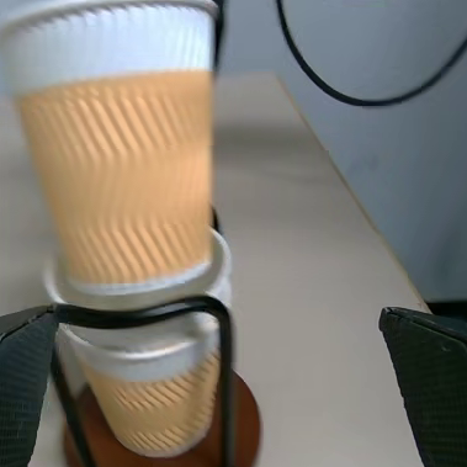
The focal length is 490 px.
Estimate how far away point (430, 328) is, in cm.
8.5
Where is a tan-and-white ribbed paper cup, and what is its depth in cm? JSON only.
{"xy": [109, 68], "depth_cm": 13.0}
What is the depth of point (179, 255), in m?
0.165
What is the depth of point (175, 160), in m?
0.150
